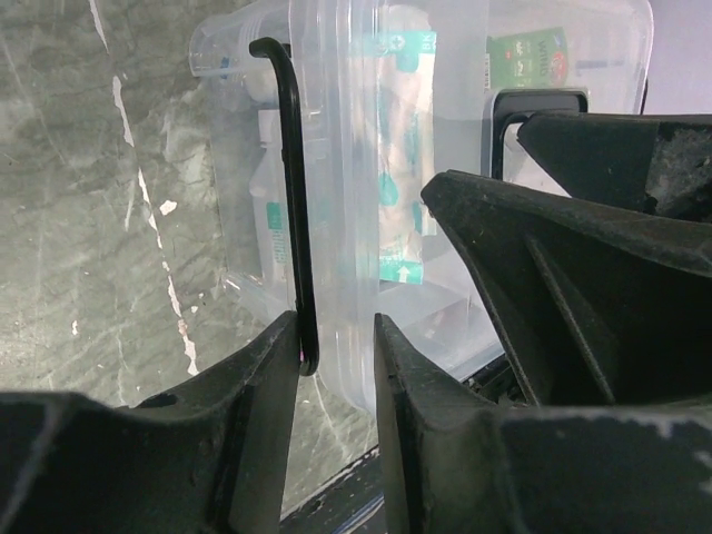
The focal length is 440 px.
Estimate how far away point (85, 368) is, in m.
0.219
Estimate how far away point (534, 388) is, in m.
0.124
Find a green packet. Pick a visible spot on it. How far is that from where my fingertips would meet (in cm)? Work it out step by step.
Where the fingertips would meet: pixel (358, 325), depth ~ 14.9 cm
Green packet: pixel (523, 60), depth ~ 17.5 cm
Ahead = object depth - fingertip depth = 17.5 - 14.9 = 2.6 cm
Right of the fingertips ~ 6.7 cm
Down from the fingertips ~ -10.4 cm
Distance = sqrt(ahead**2 + right**2 + down**2) = sqrt(2.6**2 + 6.7**2 + (-10.4)**2) = 12.6 cm
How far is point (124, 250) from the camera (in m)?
0.216
